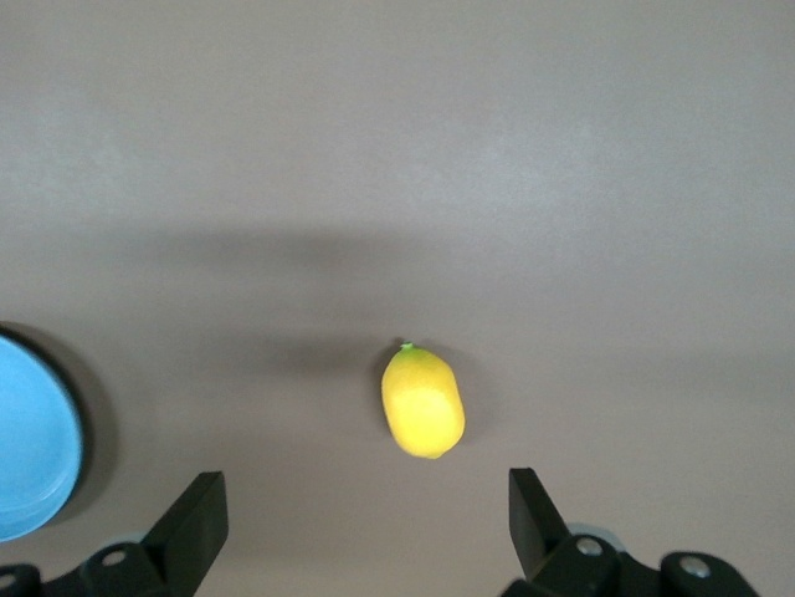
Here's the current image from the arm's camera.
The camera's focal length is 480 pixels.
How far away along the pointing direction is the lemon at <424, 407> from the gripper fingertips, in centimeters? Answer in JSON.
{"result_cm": 18.2}
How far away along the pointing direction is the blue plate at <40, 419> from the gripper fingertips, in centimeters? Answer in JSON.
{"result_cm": 24.8}
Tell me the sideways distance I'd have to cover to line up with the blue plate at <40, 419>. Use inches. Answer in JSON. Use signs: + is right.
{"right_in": -11.9}
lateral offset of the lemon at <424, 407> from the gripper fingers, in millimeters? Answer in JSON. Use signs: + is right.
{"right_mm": 30}
